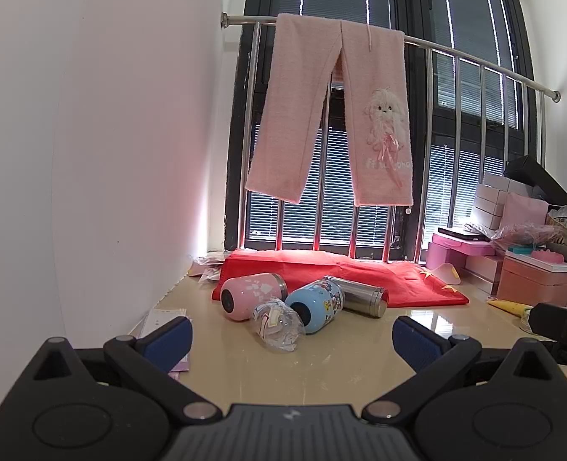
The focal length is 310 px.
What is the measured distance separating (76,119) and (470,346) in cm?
40.5

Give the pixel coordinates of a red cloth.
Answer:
[336, 272]

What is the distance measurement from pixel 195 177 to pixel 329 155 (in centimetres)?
46.5

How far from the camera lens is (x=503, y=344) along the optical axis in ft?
1.553

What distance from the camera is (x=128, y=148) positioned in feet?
1.486

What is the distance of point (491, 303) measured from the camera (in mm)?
692

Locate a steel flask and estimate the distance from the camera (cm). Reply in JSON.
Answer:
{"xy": [358, 294], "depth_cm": 63.3}

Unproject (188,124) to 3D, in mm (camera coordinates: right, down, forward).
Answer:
(-253, -283, 784)

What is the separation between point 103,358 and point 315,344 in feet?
1.505

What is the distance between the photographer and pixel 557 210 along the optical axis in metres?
0.800

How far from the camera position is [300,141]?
0.952m

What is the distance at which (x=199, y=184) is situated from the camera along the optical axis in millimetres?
968

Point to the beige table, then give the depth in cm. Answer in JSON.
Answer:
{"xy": [336, 364], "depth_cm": 44.1}

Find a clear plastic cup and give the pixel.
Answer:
(277, 324)

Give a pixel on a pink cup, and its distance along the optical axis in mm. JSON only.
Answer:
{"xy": [248, 297], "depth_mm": 558}

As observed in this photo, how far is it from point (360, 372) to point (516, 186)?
929 mm

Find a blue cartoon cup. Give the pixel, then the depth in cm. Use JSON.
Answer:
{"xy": [316, 305], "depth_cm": 51.9}

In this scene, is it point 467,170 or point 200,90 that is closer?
point 200,90

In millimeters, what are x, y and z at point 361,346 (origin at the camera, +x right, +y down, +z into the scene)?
(132, 197, 500)

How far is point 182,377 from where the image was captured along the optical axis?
0.379m

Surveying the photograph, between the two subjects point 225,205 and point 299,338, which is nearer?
point 299,338

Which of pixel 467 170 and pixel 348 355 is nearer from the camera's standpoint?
pixel 348 355

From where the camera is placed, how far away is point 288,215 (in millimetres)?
1110
